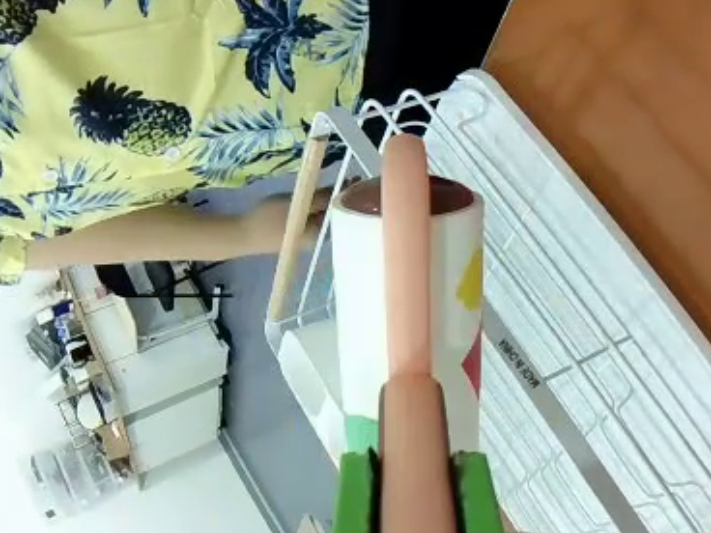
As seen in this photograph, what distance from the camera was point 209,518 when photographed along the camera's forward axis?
4.650 m

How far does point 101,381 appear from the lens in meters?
4.166

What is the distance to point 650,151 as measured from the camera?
38.9 cm

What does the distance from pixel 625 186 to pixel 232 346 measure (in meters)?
4.218

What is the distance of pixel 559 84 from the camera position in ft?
1.422

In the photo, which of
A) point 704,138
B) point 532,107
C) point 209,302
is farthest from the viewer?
point 209,302

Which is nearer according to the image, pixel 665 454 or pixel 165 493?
pixel 665 454

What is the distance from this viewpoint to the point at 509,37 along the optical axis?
460 millimetres

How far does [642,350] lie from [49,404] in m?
4.900

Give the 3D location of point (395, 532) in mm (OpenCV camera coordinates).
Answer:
(6, 47, 118)

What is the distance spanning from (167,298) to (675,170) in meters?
3.567

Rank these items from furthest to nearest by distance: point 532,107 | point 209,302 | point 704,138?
point 209,302, point 532,107, point 704,138

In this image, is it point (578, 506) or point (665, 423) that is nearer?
point (665, 423)

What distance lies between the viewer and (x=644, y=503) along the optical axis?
42.9 cm

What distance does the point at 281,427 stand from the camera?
4.067 meters

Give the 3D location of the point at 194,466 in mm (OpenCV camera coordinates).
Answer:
(-1177, 1405, 4790)

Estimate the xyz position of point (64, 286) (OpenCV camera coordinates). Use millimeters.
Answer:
(-1844, 107, 4181)

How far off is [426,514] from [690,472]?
1.160 feet

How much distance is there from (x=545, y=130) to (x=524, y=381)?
0.637 feet

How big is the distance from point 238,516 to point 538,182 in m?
4.750

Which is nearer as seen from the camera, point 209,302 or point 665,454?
point 665,454

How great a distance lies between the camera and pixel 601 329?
0.429m

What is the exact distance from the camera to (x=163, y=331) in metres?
4.212
